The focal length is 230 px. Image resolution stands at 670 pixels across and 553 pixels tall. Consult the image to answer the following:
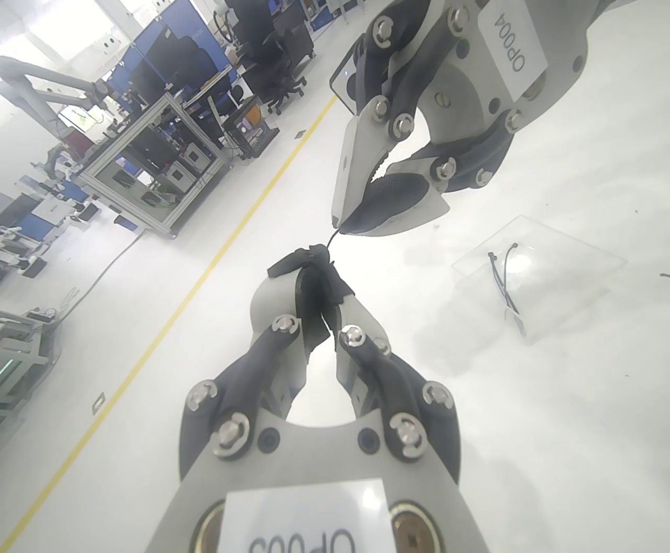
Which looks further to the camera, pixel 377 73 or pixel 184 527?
pixel 377 73

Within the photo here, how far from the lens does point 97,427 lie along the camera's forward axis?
167.0 cm

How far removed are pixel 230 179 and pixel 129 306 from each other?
178.7 centimetres

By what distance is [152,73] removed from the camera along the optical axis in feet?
7.876

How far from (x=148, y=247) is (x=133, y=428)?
2279 mm

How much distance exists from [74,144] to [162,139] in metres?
0.755

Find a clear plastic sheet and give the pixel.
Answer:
(566, 262)

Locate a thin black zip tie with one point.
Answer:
(331, 239)

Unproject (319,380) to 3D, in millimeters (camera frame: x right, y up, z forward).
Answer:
(-4, -146, 323)

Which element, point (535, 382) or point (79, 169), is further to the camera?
point (79, 169)

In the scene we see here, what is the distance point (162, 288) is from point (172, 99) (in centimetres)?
194.3

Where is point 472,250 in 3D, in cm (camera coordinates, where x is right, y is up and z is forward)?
(19.8, 3.2, 30.8)

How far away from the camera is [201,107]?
2676 mm

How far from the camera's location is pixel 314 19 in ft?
13.187

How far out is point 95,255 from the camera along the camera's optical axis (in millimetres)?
3953

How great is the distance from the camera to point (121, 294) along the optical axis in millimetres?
2675

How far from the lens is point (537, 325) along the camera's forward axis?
0.767 feet

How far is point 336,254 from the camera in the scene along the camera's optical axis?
0.433 m

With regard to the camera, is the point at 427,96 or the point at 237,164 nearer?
the point at 427,96
